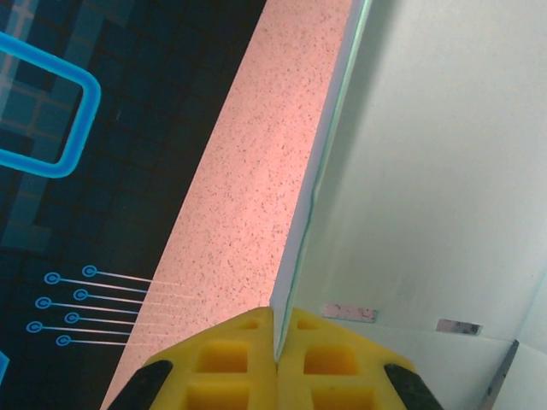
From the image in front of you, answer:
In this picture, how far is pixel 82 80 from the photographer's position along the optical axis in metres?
0.375

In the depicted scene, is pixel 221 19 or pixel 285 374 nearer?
pixel 285 374

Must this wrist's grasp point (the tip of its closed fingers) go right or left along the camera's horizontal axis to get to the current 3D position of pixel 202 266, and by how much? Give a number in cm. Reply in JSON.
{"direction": "left", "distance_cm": 8.0}

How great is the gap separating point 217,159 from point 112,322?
0.955ft

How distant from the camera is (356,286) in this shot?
11.5 centimetres

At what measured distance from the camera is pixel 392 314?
119 mm

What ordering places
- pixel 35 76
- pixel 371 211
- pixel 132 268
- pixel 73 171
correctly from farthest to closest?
pixel 132 268 > pixel 73 171 > pixel 35 76 > pixel 371 211

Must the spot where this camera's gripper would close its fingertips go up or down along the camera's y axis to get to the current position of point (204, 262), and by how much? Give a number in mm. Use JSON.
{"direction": "down", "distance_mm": 31}

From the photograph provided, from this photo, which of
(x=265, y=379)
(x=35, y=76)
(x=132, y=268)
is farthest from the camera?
(x=132, y=268)

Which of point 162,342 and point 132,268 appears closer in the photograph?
point 162,342

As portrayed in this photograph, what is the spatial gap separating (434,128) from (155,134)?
1.259 ft

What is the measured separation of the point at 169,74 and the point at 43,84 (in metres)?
0.137

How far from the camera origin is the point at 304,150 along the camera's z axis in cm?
28.2

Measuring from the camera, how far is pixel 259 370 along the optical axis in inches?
2.39

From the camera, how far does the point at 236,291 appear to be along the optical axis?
305 mm

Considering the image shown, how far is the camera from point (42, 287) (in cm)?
42.6

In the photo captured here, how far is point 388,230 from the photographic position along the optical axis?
0.115 meters

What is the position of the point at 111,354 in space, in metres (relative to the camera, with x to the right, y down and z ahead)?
(-0.246, 0.227, 0.501)

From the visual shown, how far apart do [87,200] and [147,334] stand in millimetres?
195

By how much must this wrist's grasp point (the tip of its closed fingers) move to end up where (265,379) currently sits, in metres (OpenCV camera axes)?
(-0.003, -0.004, -0.035)

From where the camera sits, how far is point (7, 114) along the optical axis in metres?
0.355

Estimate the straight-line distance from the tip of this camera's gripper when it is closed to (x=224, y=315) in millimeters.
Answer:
232

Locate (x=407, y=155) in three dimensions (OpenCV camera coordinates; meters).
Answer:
(0.046, -0.017, 0.113)

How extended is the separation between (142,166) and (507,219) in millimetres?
409

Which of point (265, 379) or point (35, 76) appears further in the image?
point (35, 76)

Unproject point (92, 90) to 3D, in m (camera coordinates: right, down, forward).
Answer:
(-0.210, -0.132, 0.383)

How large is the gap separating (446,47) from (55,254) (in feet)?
1.547
